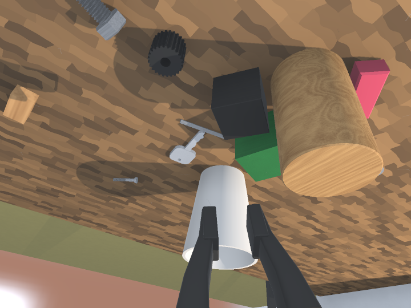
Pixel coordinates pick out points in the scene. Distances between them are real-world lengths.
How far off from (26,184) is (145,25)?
11.94 inches

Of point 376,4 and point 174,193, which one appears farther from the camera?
point 174,193

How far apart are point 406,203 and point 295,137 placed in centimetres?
28.8

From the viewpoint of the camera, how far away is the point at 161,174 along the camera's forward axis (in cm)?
33.9

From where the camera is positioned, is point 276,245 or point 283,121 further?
point 283,121

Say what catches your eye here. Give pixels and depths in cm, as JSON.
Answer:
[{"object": "cylinder", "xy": [321, 127], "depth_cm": 15.4}, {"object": "cube", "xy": [260, 153], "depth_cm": 23.0}, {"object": "cup", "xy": [230, 214], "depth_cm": 27.2}, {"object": "block", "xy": [240, 104], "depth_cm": 19.6}, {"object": "gear", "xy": [168, 49], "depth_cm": 18.4}, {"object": "key", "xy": [186, 151], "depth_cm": 29.4}]

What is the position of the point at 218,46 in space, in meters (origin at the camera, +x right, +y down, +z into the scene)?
(0.009, -0.077, 0.201)

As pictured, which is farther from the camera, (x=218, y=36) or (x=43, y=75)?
(x=43, y=75)

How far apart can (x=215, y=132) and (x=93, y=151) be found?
0.463 ft

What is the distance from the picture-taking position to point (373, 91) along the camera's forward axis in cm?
20.3

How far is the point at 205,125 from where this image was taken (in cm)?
26.7

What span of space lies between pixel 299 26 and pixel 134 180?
24.5 centimetres

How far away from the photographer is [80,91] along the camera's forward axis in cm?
24.4

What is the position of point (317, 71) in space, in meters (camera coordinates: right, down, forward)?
(0.072, -0.054, 0.181)

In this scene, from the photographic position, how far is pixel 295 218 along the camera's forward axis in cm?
40.9

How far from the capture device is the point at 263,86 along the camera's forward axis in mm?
227

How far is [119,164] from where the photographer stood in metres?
0.329

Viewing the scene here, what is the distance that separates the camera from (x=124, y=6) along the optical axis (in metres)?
0.183
